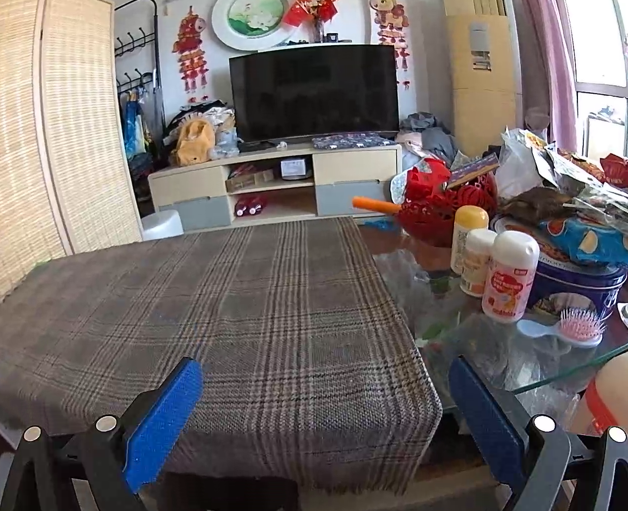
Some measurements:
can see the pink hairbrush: yep
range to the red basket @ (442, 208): 44.6 centimeters
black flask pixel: black flask not visible
